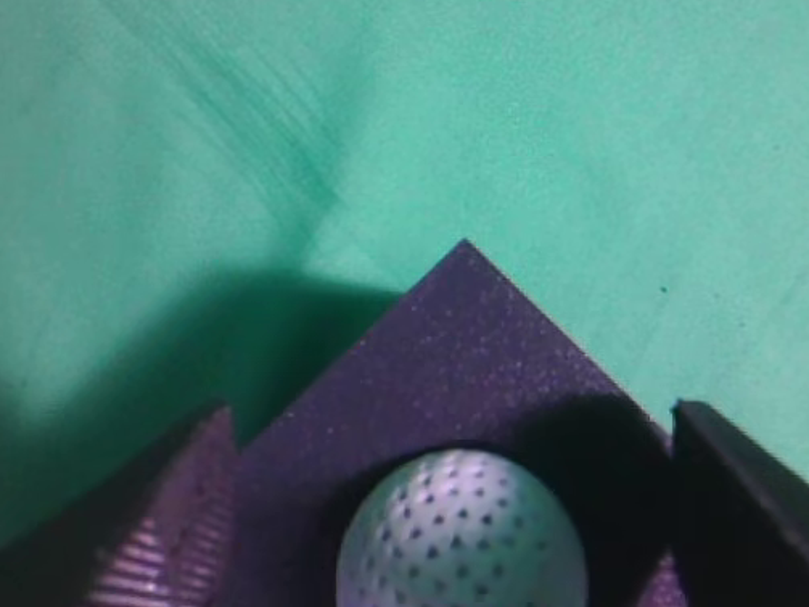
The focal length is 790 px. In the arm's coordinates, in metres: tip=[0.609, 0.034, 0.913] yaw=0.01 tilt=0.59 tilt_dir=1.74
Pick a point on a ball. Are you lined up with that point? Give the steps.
Ball: at (464, 549)
Where the gripper would land: (456, 389)
Offset right in the picture ≈ 0.003 m
Offset up in the picture ≈ -0.022 m
Picture right, in the arm's axes = (cos(yaw), sin(yaw)) = (cos(0.01), sin(0.01)) = (1.000, 0.010)
Picture up, in the arm's axes = (-sin(yaw), cos(yaw)) = (-0.010, 1.000)
Move = offset right × picture right + offset up × picture up = 0.003 × (1.000, 0.010) + (-0.022) × (-0.010, 1.000) = (0.003, -0.022) m
New position = tip + move = (0.609, 0.034) + (0.003, -0.022) = (0.612, 0.012) m
Length of the move = √(0.003² + (-0.022)²) = 0.022 m
Lined up (within 0.02 m)? 0.022 ≥ 0.02, so no
